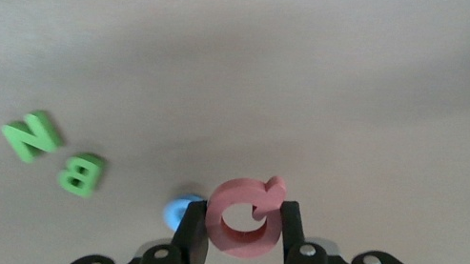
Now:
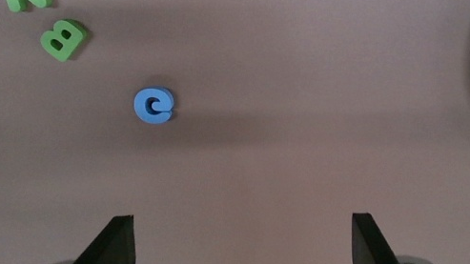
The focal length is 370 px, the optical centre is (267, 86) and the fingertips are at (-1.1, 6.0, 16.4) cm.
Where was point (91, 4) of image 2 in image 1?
[98, 133]
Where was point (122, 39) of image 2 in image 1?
[137, 159]
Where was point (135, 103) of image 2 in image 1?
[166, 217]
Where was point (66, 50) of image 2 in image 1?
[86, 185]
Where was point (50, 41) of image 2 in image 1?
[68, 181]
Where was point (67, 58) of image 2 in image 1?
[90, 192]
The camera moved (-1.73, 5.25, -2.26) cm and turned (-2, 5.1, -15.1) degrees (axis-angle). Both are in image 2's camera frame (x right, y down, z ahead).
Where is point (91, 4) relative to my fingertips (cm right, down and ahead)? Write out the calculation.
Same point in image 1: (98, 133)
Lens distortion: small
Without the rotation = (98, 133) rotated by (2, -5.1, 15.1) degrees = (52, 70)
Parallax in y = 70 - 4 = 66 px
Pixels from centre = 70 - 86 = -16 px
Depth = (focal length · move down - pixels from centre · move ahead) / parallax = (370 · 5.25 - (-16) · (-2.26)) / 66 = (1942.5 - 36.16) / 66 = 1906.34 / 66 = 28.9 cm
Right of the camera = (x - centre x) · depth / focal length = (91 - 267) · 28.9 / 370 = -13.7 cm
Down from the camera = (y - centre y) · depth / focal length = (4 - 86) · 28.9 / 370 = -6.4 cm
Offset = (right, down, depth) - fingertips = (-13.7, -6.4, 28.9) - (-1.1, 6.0, 16.4) = (-12.6, -12.4, 12.5) cm
Between the fingers? no
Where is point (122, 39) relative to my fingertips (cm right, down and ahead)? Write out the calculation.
Same point in image 1: (137, 159)
Lens distortion: small
Without the rotation = (137, 159) rotated by (2, -5.1, 15.1) degrees = (86, 106)
Parallax in y = 106 - 39 = 67 px
Pixels from centre = 106 - 86 = 20 px
Depth = (focal length · move down - pixels from centre · move ahead) / parallax = (370 · 5.25 - 20 · (-2.26)) / 67 = (1942.5 - (-45.2)) / 67 = 1987.7 / 67 = 29.7 cm
Right of the camera = (x - centre x) · depth / focal length = (122 - 267) · 29.7 / 370 = -11.6 cm
Down from the camera = (y - centre y) · depth / focal length = (39 - 86) · 29.7 / 370 = -3.8 cm
Offset = (right, down, depth) - fingertips = (-11.6, -3.8, 29.7) - (-1.1, 6.0, 16.4) = (-10.5, -9.8, 13.3) cm
Between the fingers? no
